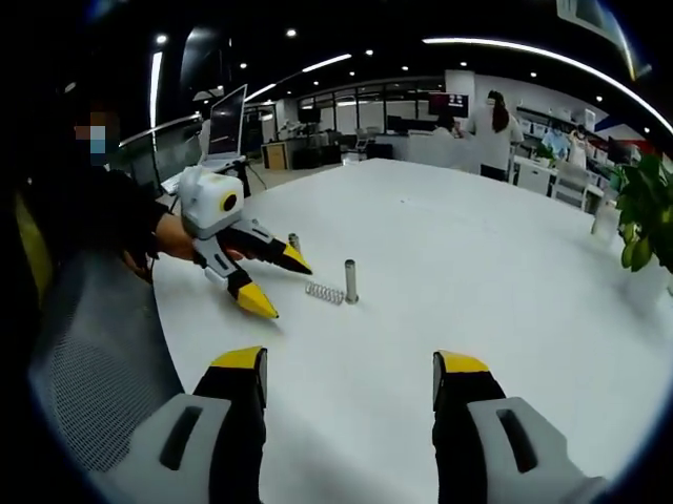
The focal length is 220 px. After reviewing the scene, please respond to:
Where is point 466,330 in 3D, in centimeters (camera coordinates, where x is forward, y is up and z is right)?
(21.8, -8.5, 13.8)

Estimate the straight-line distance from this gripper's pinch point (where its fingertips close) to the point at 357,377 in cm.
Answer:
8.2

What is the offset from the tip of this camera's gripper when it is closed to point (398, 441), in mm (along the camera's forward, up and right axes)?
(4, -88, 38)

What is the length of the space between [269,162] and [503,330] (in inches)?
223.23

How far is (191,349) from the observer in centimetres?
21.0

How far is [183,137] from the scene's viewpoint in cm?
393.7

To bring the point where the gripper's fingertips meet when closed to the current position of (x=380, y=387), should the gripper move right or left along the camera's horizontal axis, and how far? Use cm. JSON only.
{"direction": "right", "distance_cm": 2.7}

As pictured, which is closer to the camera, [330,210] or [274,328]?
[274,328]

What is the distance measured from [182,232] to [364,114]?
20.369 feet

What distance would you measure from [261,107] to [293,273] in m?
6.57

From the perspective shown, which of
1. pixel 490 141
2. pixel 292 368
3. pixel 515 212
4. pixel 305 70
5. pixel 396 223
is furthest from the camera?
pixel 305 70

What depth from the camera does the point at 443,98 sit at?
242.8 centimetres

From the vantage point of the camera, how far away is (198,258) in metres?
0.23

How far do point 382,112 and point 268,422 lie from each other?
6280mm

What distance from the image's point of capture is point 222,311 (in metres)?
0.27

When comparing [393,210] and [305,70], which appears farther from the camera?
[305,70]

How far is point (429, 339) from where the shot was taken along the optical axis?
0.22 meters

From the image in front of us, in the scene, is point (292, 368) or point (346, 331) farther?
point (346, 331)

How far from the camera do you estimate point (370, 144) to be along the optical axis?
446.6cm

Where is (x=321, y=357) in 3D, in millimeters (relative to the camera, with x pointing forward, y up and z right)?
(209, -103, -25)

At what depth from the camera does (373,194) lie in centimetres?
62.2

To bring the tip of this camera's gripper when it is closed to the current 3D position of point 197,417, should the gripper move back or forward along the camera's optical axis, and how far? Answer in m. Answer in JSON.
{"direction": "back", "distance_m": 0.079}

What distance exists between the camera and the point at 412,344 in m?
0.21

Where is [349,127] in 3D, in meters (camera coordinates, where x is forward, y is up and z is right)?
(5.364, 3.528, 0.104)

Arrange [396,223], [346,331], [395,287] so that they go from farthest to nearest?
[396,223] → [395,287] → [346,331]

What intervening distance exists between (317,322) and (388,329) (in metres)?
0.08

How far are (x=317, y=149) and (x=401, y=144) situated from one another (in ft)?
6.31
